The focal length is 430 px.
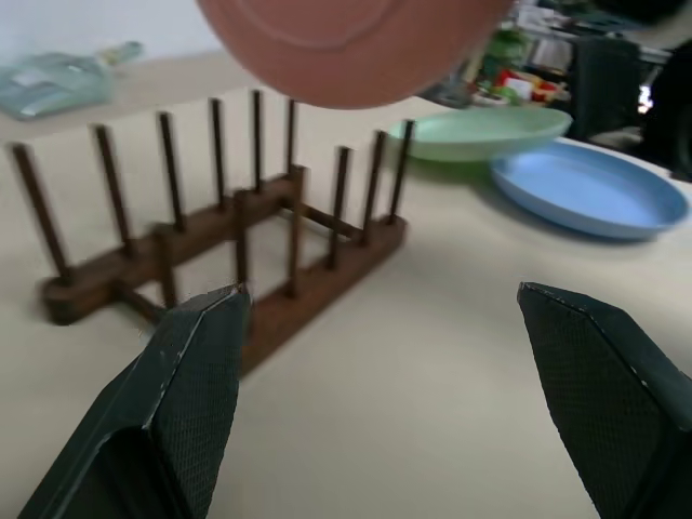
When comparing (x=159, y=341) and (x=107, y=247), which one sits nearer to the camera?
(x=159, y=341)

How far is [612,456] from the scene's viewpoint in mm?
68

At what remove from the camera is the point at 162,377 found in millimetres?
62

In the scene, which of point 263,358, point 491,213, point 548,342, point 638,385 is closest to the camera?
point 638,385

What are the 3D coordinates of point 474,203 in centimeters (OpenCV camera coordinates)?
(11.7, -5.2, 39.6)

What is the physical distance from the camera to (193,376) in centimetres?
6.8

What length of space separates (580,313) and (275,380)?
168mm

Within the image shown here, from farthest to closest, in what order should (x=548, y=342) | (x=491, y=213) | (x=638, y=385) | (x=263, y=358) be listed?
(x=491, y=213) > (x=263, y=358) > (x=548, y=342) > (x=638, y=385)

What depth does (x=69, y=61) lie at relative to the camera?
1.766 ft

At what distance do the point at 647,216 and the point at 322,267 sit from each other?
1.092 feet

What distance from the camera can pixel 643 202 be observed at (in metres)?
0.426

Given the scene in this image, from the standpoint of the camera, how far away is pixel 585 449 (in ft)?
0.247

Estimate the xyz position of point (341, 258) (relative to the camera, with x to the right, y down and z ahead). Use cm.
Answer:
(-0.5, 0.0, 27.2)

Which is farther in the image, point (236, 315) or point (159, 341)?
point (236, 315)

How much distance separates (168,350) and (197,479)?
0.021m

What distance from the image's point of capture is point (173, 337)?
7.0 centimetres

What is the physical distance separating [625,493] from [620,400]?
0.046 feet

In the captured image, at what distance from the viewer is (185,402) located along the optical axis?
6.5 cm

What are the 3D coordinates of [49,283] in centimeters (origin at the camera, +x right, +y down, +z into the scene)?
(-16.3, 1.3, 22.8)

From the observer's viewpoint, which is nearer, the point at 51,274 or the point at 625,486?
the point at 625,486

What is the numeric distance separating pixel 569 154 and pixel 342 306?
393 millimetres

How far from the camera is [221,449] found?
7.9 cm

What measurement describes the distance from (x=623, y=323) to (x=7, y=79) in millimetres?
662
